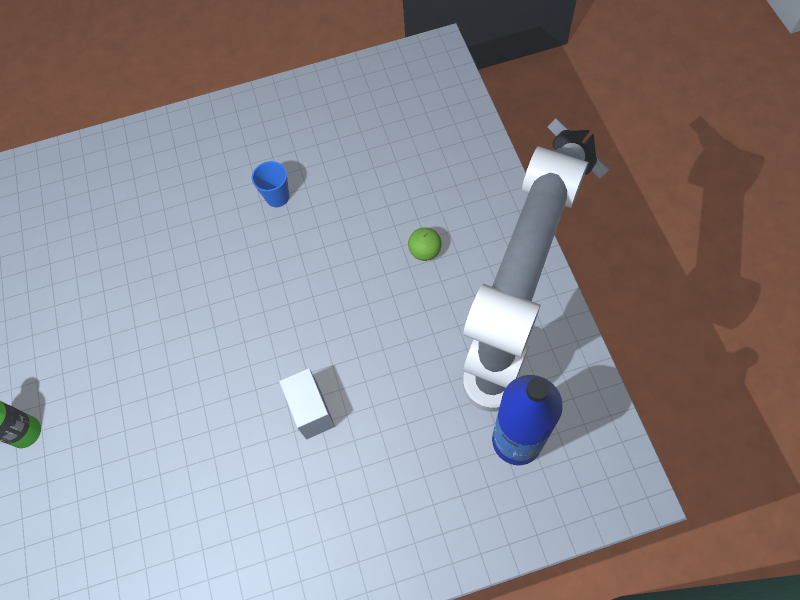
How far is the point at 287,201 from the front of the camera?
147.4cm

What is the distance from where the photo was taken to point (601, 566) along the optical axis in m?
1.831

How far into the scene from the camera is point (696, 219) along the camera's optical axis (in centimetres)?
222.1

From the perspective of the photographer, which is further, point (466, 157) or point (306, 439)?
point (466, 157)

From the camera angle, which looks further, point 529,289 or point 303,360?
point 303,360

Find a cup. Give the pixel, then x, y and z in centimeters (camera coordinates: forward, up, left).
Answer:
(269, 180), at (146.4, 24.5, 26.8)

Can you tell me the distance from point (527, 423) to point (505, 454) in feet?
0.658

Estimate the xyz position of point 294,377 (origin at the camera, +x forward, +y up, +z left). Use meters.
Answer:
(1.226, -0.133, 0.181)

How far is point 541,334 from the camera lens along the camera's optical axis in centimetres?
132.4

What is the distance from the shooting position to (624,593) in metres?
1.803

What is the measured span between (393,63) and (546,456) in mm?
927

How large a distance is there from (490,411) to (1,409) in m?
0.830

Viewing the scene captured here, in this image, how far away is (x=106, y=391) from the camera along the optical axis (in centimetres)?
132.9

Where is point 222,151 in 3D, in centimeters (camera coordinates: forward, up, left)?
(153.7, 32.0, 38.2)

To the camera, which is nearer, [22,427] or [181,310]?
[22,427]

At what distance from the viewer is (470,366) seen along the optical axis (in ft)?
3.736

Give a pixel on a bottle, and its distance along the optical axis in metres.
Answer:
(526, 419), 1.003 metres

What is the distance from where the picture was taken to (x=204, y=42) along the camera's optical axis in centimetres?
264.0

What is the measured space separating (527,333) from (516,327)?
16 millimetres
